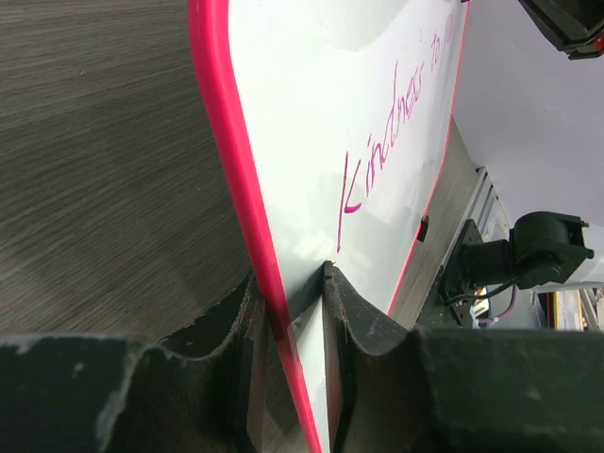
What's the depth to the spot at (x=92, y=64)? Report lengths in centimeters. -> 22.0
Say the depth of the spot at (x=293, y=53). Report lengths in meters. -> 0.099
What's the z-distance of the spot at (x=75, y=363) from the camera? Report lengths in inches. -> 1.3
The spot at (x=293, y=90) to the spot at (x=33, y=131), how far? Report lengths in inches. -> 6.4
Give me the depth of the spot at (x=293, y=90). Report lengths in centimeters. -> 10.3
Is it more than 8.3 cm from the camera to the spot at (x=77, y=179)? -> yes
